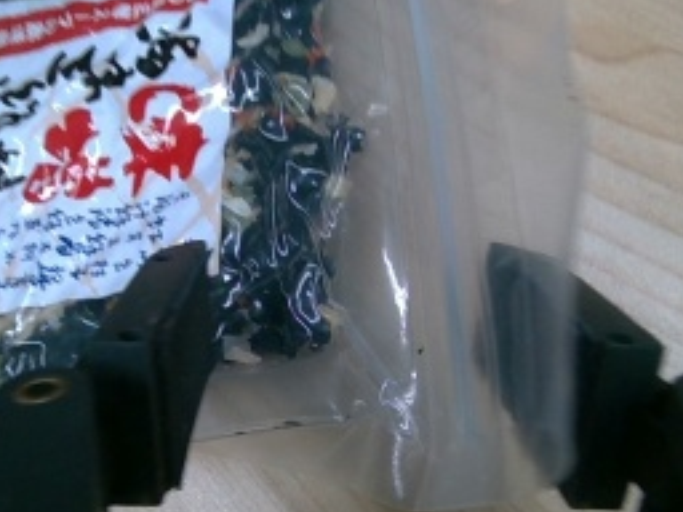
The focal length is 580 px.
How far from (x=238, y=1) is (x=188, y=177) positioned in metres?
0.053

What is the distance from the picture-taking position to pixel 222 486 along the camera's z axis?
0.126m

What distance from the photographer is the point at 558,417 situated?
3.14 inches

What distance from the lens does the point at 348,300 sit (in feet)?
0.398

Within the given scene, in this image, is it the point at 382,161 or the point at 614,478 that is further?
the point at 382,161

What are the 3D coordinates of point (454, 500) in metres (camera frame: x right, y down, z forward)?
(0.022, 0.048, 0.116)

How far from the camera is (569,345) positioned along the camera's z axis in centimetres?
7.9

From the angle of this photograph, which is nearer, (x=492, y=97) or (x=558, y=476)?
(x=558, y=476)

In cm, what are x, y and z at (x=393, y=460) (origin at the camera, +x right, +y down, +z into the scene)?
(1.0, 3.8, 10.8)

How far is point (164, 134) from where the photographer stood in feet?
0.448

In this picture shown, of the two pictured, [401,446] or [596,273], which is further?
[596,273]

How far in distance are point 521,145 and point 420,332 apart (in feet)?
0.172

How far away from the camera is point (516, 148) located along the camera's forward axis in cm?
13.6

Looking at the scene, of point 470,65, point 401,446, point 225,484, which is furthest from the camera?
point 470,65

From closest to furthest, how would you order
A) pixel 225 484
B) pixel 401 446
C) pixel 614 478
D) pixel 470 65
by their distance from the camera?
pixel 614 478 → pixel 401 446 → pixel 225 484 → pixel 470 65

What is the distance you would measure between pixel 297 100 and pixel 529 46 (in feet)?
0.230

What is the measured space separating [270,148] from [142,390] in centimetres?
6.2

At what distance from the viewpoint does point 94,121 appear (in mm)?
140

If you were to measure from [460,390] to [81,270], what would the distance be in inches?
3.07

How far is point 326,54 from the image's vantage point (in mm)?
135

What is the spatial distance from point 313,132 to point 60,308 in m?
0.061

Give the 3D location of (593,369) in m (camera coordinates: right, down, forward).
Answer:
(0.031, 0.014, 0.074)

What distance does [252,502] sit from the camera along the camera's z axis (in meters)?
0.125
